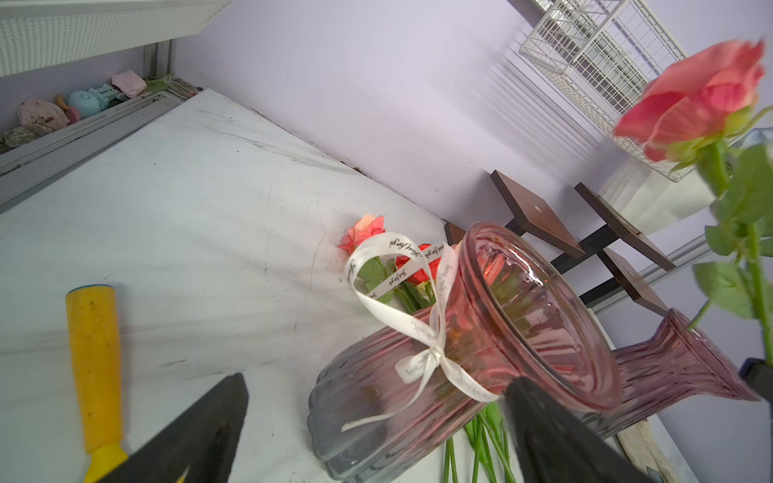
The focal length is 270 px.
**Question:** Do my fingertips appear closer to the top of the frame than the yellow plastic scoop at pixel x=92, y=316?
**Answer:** no

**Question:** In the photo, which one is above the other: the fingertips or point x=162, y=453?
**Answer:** the fingertips

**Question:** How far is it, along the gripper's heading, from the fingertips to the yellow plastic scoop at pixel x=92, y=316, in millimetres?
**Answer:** 82 millimetres

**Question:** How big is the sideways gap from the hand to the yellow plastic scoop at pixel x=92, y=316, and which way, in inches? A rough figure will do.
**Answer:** 8 inches to the left

